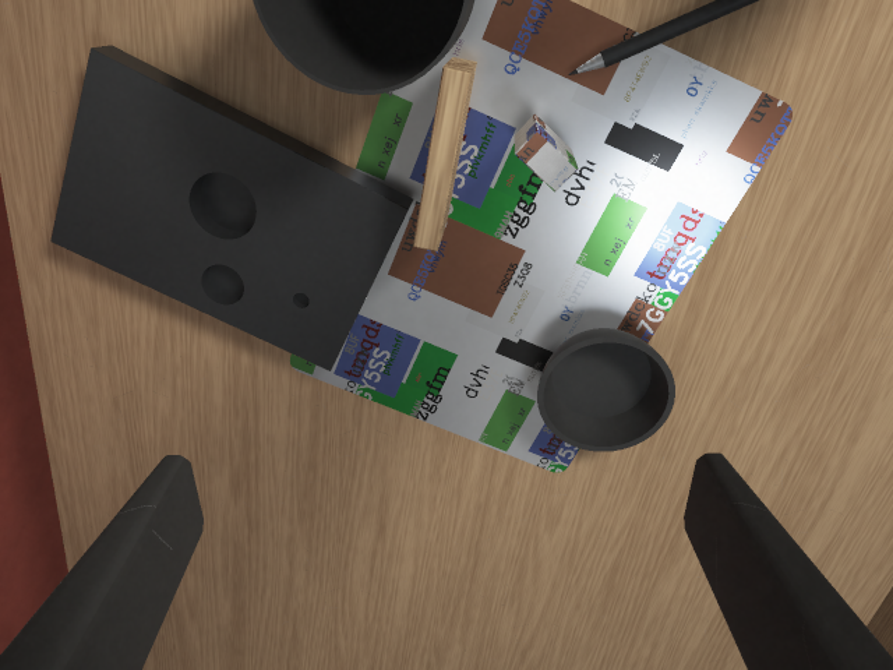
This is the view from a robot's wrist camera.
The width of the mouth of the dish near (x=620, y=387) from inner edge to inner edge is 3 in.
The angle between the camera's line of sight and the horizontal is 62°.
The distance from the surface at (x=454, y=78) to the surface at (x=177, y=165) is 8 in.
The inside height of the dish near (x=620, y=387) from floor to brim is 1 in.
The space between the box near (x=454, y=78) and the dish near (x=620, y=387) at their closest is 5 in.
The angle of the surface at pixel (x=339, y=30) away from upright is 5°.
